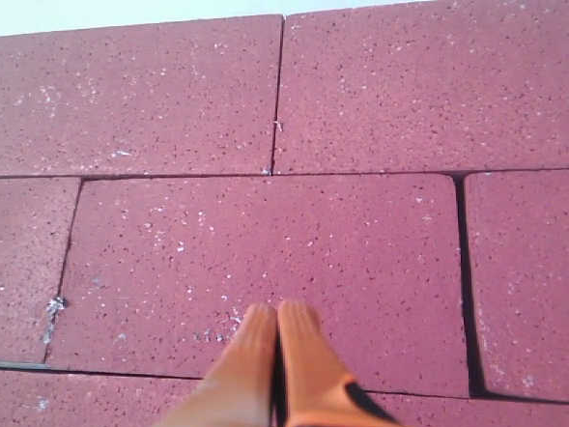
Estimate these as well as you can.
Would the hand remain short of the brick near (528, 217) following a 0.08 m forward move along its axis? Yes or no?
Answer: yes
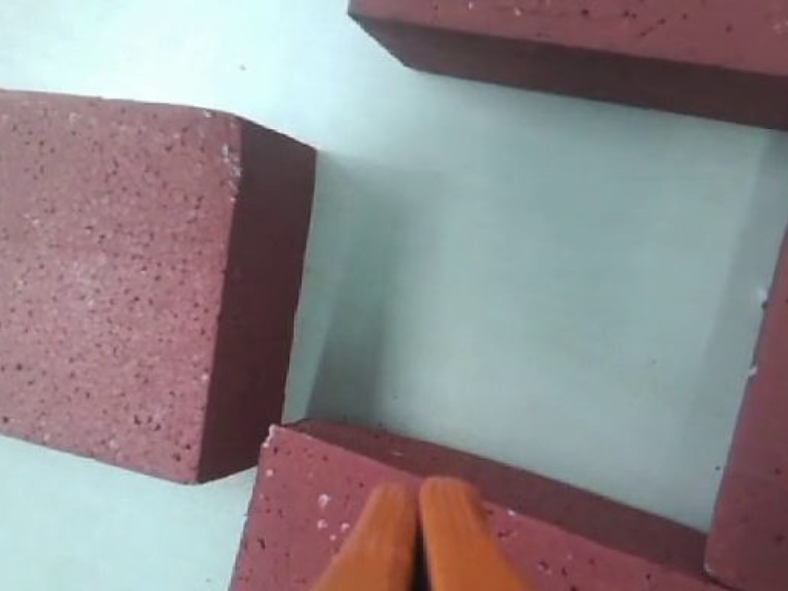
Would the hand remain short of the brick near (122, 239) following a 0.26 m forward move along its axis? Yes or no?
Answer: no
